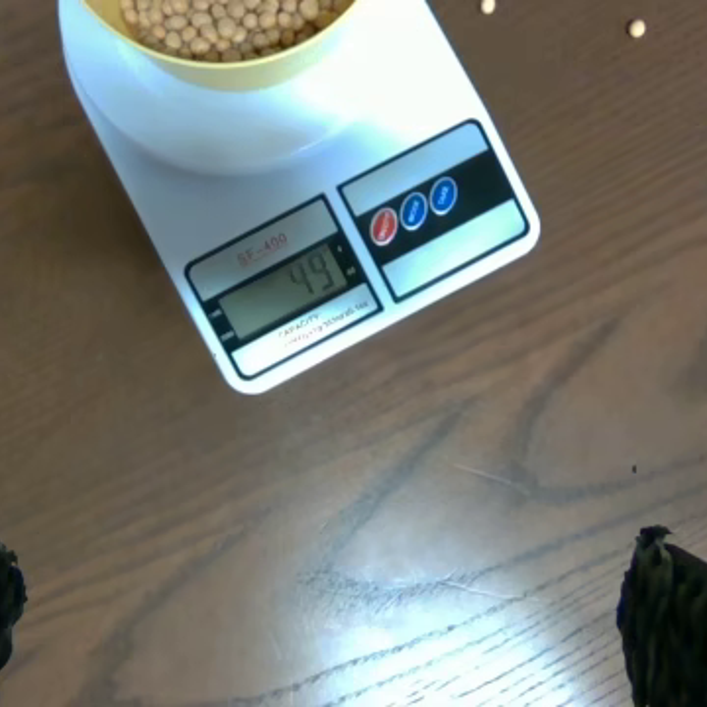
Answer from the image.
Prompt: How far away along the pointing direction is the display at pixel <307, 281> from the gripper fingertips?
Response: approximately 18.5 cm

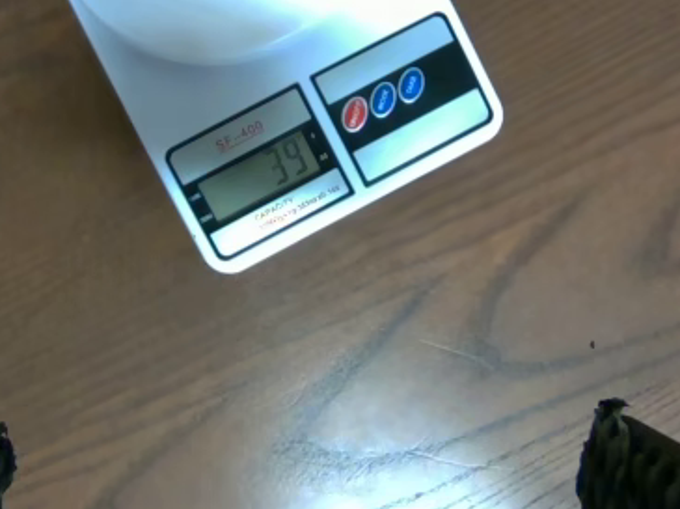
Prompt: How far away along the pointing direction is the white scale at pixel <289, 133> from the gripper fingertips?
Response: approximately 19.1 cm

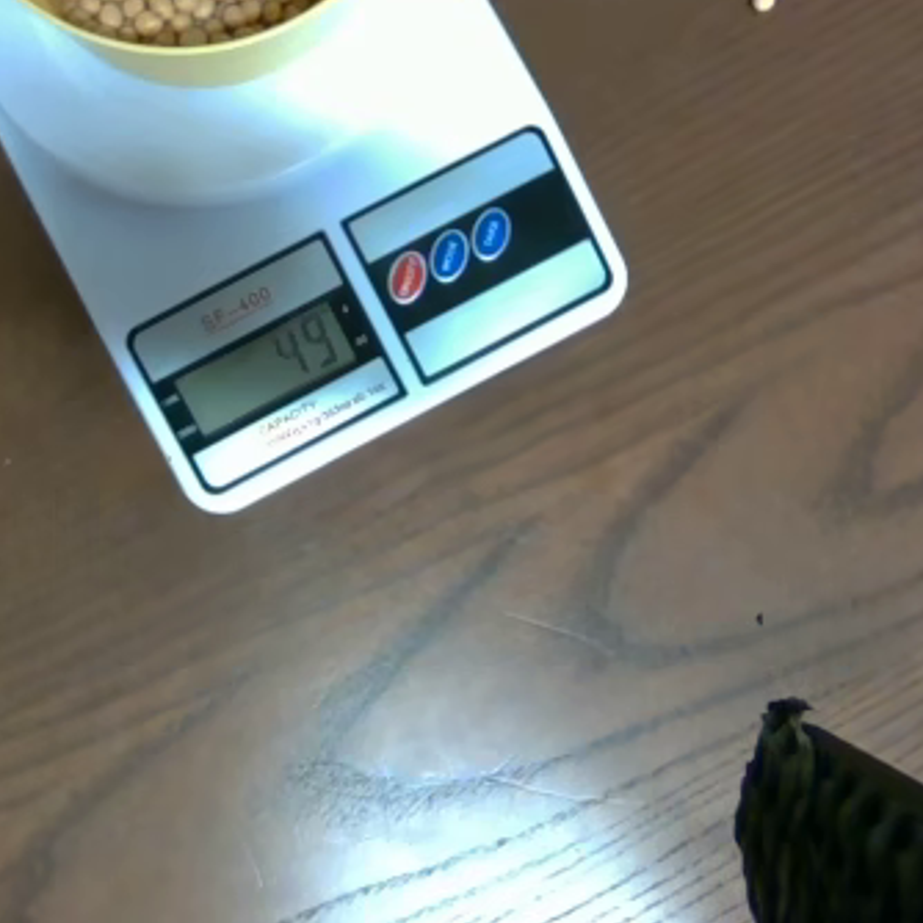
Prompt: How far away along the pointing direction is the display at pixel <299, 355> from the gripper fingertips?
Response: approximately 18.5 cm

